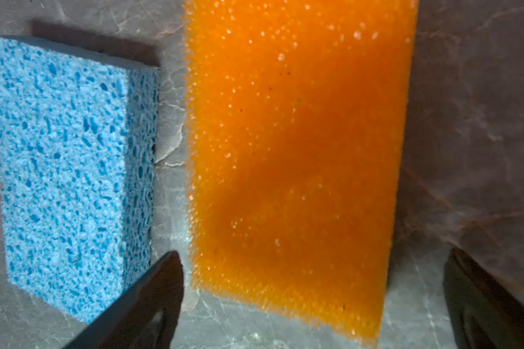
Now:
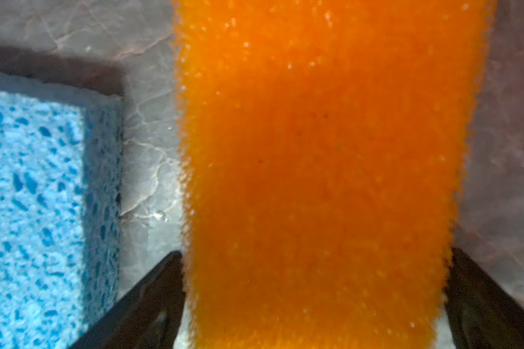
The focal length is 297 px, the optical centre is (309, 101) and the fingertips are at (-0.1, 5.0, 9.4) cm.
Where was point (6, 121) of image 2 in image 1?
[81, 78]
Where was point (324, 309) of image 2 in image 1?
[291, 243]
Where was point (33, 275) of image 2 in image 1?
[92, 197]
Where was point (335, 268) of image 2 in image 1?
[299, 206]
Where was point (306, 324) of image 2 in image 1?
[277, 254]
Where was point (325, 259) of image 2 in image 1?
[291, 198]
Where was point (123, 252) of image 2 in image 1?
[156, 194]
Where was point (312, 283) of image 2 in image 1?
[282, 219]
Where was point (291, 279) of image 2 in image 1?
[266, 213]
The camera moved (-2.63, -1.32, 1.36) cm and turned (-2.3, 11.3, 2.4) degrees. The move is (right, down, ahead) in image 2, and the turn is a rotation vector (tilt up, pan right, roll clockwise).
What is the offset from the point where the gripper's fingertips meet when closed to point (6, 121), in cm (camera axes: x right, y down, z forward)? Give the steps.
Same point in image 1: (81, 78)
Lens distortion: small
Without the rotation = (81, 78) rotated by (2.3, -11.3, -2.4) degrees = (-33, 73)
Disparity in y = 73 - 121 = -48 px
Pixels from centre = 73 - 101 = -28 px
Depth = (focal length * move down - pixels from centre * move ahead) / disparity = (297 * (-1.32) - (-28) * 1.36) / (-48) = (-392.04 - (-38.08)) / (-48) = -353.96 / (-48) = 7.4 cm
Right of the camera = (x - centre x) * depth / focal length = (6 - 309) * 7.4 / 297 = -7.5 cm
Down from the camera = (y - centre y) * depth / focal length = (121 - 101) * 7.4 / 297 = 0.5 cm
From the fingertips = (right, down, depth) - fingertips = (-7.5, 0.5, 7.4) - (-0.1, 5.0, 9.4) = (-7.4, -4.5, -2.0) cm
Between the fingers? no
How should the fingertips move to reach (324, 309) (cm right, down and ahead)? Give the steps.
Same point in image 1: (291, 243)
Lens distortion: small
Without the rotation = (291, 243) rotated by (2.3, -11.3, -2.4) degrees = (238, 234)
Disparity in x = 238 - 324 = -86 px
Pixels from centre = 238 - 309 = -71 px
Depth = (focal length * move right - pixels from centre * move ahead) / disparity = (297 * (-2.63) - (-71) * 1.36) / (-86) = (-781.11 - (-96.56)) / (-86) = -684.55 / (-86) = 8.0 cm
Right of the camera ≈ 0.4 cm
Down from the camera ≈ 5.2 cm
From the fingertips = (right, down, depth) - fingertips = (0.4, 5.2, 8.0) - (-0.1, 5.0, 9.4) = (0.5, 0.2, -1.4) cm
Between the fingers? yes
